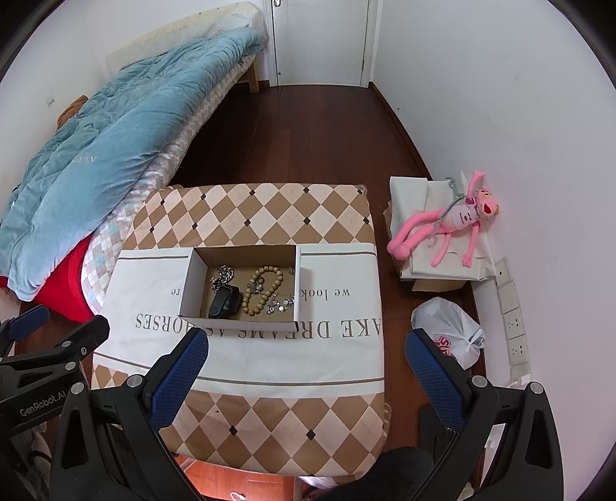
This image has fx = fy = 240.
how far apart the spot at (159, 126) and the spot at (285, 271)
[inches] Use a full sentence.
The vector from the spot at (159, 126) to the spot at (285, 271) has a length of 23.1 in.
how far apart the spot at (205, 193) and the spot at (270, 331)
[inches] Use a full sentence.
The vector from the spot at (205, 193) to the spot at (270, 331) has a length of 14.0 in.
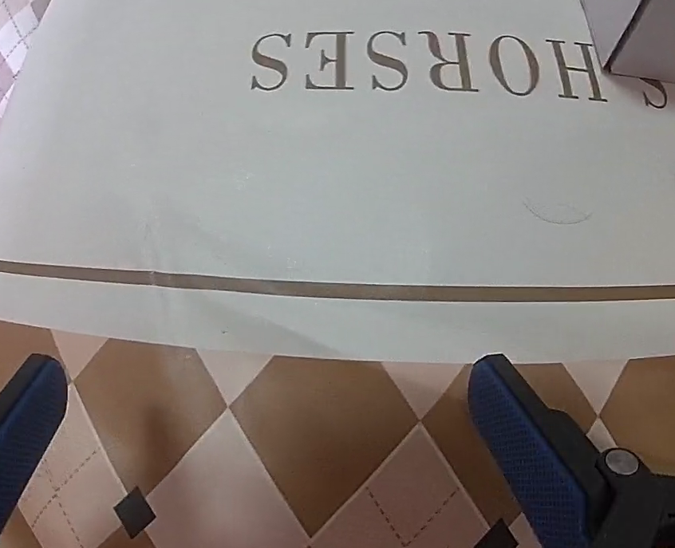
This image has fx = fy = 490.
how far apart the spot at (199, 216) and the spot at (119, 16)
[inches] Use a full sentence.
The vector from the spot at (199, 216) to the spot at (119, 16) has a length of 4.5 in.
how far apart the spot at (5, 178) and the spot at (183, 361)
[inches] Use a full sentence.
The vector from the spot at (5, 178) to the spot at (183, 361) has a length of 4.6 in.
